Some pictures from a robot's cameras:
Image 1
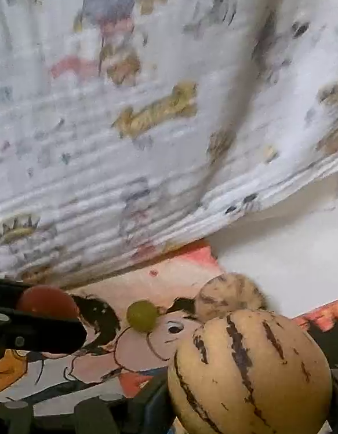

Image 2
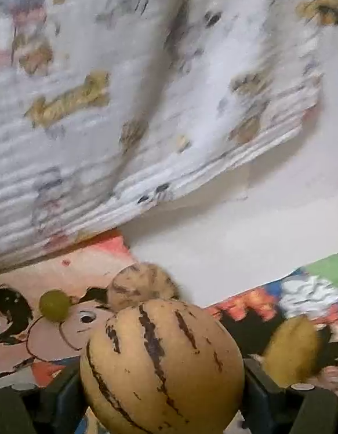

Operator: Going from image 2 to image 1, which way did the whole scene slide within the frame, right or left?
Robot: Right
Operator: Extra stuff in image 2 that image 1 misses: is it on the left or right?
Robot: Right
